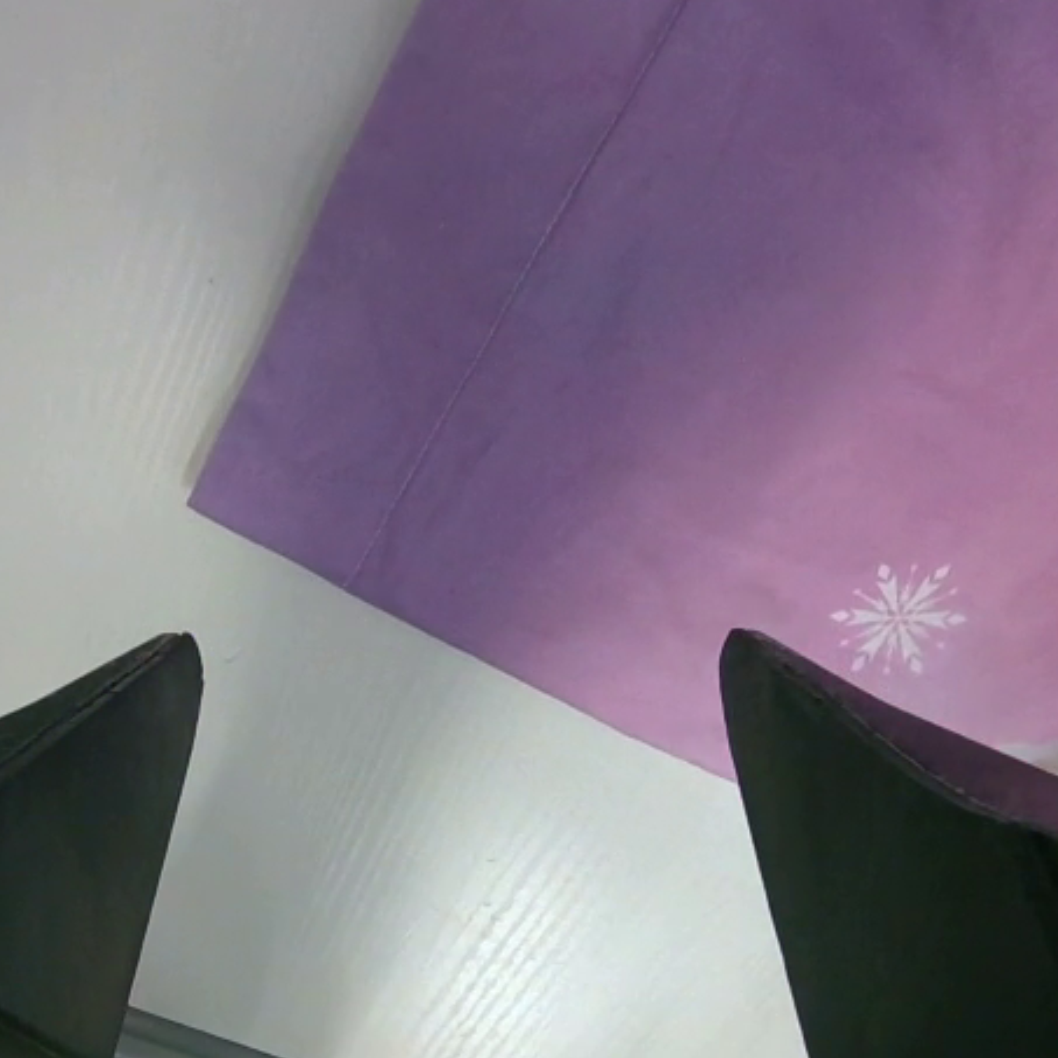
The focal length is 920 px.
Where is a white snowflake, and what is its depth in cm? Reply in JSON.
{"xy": [898, 617], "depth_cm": 24.6}
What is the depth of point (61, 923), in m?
0.099
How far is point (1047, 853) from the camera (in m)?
0.066
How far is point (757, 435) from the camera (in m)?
0.228
